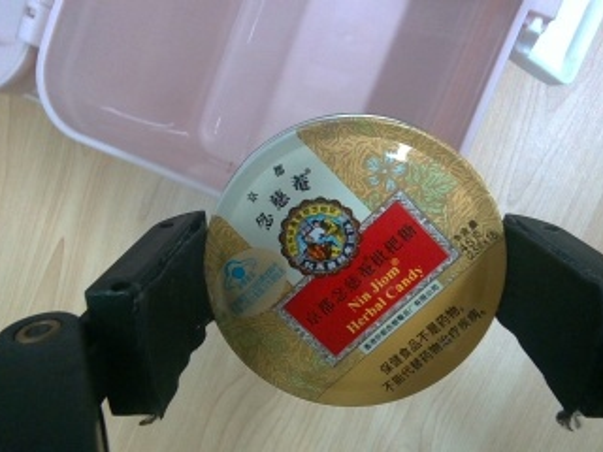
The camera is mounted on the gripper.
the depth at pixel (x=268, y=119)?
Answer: 267 mm
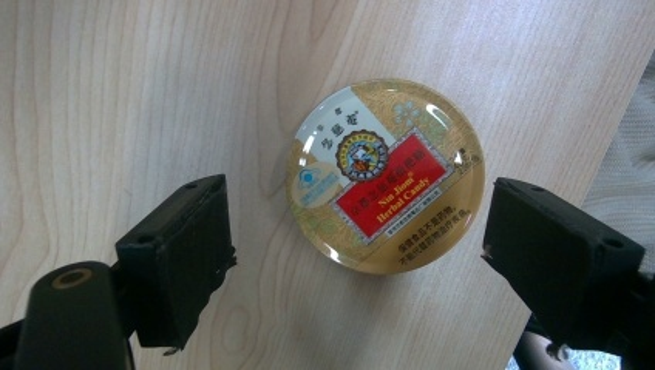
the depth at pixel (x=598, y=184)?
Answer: 174 mm
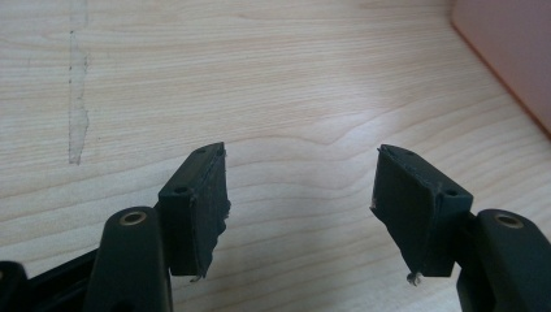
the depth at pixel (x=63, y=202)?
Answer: 121 mm
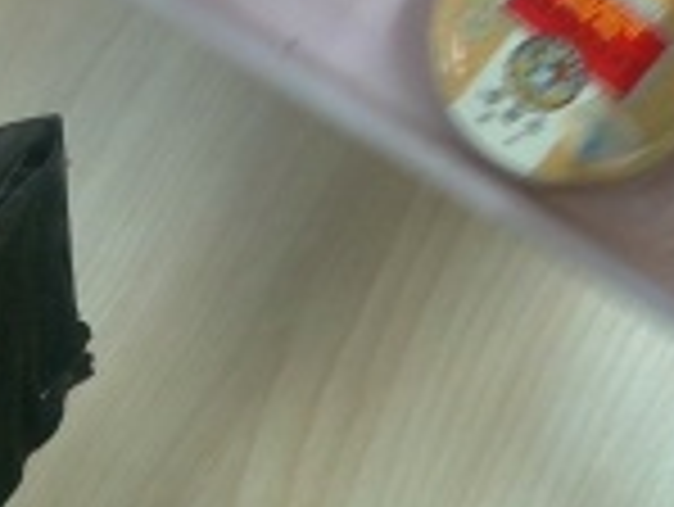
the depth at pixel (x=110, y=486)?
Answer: 286 mm
